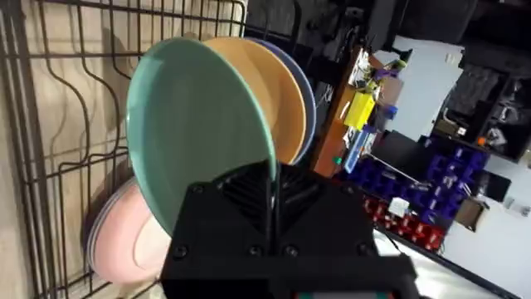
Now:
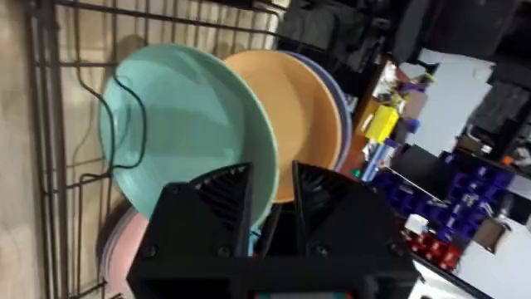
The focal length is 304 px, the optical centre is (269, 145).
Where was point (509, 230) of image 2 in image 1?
[488, 208]
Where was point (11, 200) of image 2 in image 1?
out of view
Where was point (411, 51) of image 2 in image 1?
[385, 39]
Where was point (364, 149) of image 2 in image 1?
[344, 137]
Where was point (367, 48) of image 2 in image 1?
[343, 38]
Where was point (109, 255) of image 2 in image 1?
[93, 243]
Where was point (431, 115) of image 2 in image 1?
[408, 101]
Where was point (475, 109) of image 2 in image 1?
[450, 93]
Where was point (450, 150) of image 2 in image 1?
[427, 134]
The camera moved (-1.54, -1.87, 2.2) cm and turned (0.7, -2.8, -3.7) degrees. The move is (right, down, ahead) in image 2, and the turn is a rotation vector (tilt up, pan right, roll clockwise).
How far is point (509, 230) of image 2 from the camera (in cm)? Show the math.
Match in image 1: (488, 208)
Lens distortion: small
Corrected for the turn = (488, 208) rotated by (-0.7, 2.8, 3.7) degrees = (507, 229)
Shift in x = 507 − 509 = -2 px, too small to triangulate
Depth by eye ≈ 425.1 cm
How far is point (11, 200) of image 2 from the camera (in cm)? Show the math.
Match in image 1: out of view, so can't triangulate
Depth by eye ≈ 25.2 cm
